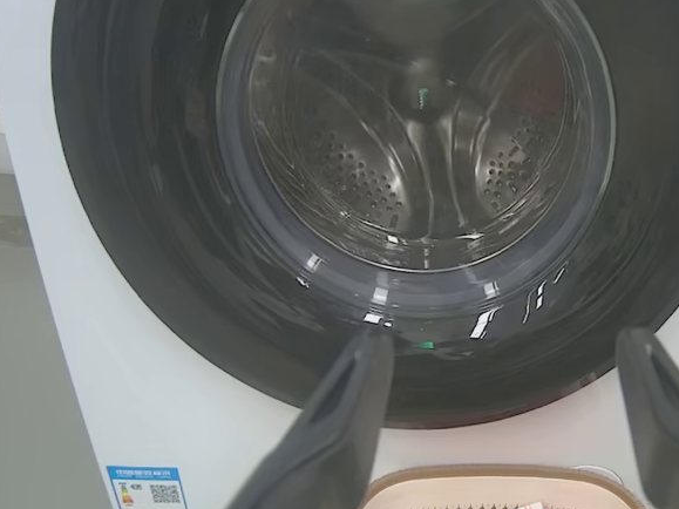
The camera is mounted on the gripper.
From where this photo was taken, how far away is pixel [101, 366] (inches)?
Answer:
Around 22.0 inches.
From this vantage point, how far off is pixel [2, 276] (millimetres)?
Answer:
Around 1128 millimetres.
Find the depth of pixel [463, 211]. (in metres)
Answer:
0.510 metres.
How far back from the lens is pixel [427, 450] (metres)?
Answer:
It's about 0.587 metres away.
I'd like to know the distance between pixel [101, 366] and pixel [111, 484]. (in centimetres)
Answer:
That's roughly 14.4 centimetres.
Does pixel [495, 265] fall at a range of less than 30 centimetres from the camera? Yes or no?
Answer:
No.
